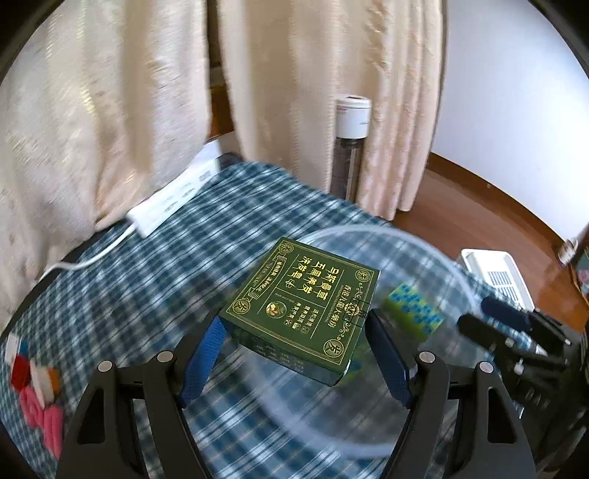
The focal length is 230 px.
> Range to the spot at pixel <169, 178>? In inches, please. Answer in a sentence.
I'd estimate 11.8 inches.
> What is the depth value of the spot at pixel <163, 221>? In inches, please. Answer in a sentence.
I'd estimate 12.5 inches.
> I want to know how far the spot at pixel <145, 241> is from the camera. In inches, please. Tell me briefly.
11.4 inches, roughly.
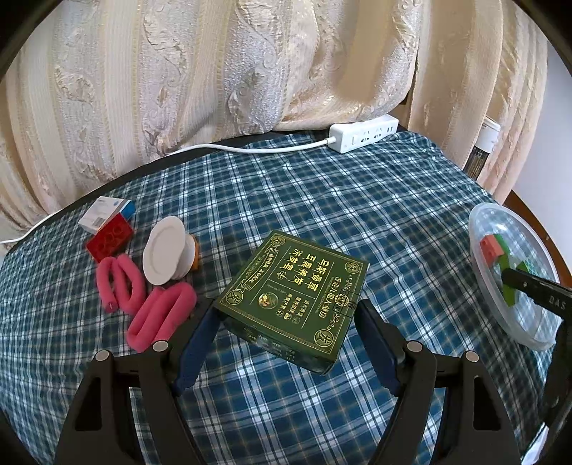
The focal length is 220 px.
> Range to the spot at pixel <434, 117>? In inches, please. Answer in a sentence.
I'd estimate 15.8 inches.
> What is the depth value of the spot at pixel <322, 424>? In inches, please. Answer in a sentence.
I'd estimate 4.6 inches.
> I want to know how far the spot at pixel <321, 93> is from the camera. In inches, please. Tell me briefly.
13.2 inches, roughly.
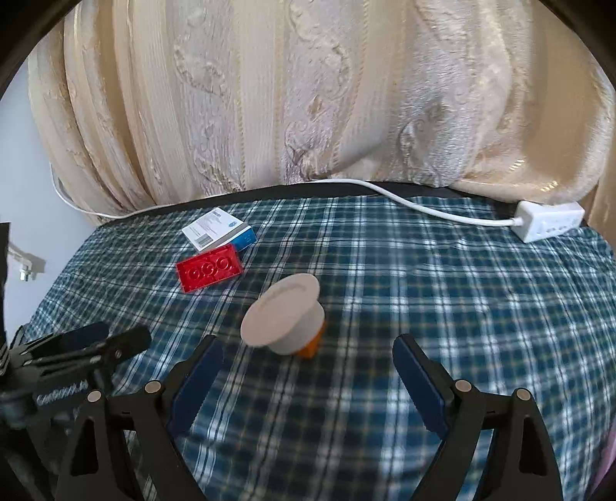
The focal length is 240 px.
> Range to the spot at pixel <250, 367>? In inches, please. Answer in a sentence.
I'd estimate 6.4 inches.
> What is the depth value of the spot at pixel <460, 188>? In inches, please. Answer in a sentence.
I'd estimate 10.2 inches.
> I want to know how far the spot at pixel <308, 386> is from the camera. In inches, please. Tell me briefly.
5.7 inches, roughly.
